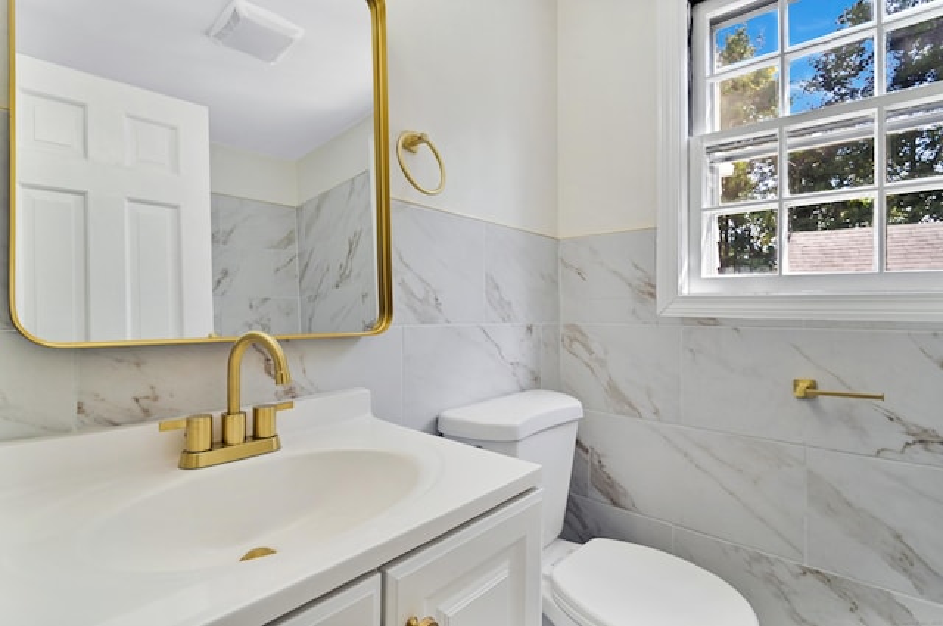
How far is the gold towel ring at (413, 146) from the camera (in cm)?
118.4
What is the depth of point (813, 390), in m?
1.248
